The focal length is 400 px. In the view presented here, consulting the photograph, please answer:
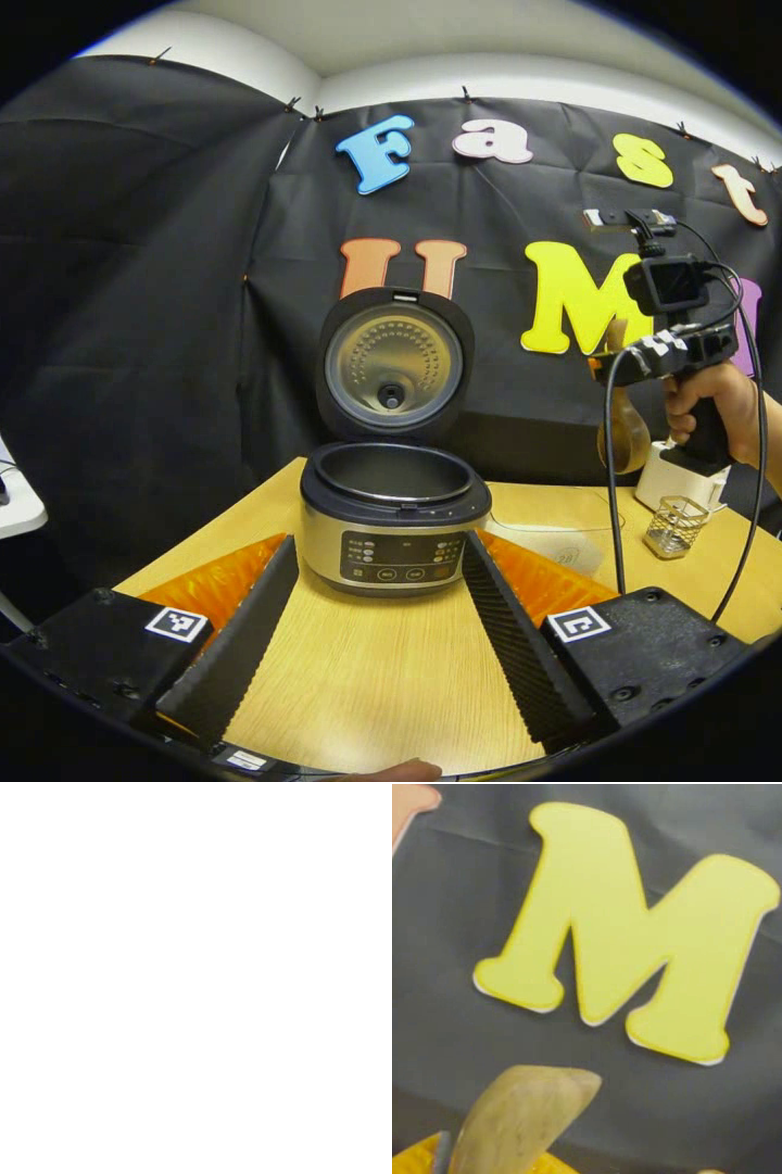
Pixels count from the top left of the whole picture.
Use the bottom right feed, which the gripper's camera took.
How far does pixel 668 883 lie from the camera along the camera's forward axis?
513 millimetres

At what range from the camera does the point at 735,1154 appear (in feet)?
1.692

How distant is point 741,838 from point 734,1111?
1.419 feet

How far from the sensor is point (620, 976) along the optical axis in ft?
1.642

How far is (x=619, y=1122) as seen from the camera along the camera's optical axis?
0.492m

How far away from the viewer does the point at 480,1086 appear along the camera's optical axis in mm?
473

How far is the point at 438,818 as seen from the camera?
50.2cm

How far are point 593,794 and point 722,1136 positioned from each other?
22.46 inches

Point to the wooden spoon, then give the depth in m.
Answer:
(513, 1128), 0.091 m

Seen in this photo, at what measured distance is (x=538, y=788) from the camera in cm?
51.5

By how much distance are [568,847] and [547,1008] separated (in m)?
0.242

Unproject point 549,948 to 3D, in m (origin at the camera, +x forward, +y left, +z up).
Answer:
(0.497, 0.046, 0.044)

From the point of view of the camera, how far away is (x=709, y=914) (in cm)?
51.3

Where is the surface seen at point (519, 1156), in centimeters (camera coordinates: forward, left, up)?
(9.0, 1.4, -5.0)

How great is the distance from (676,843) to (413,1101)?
0.533m
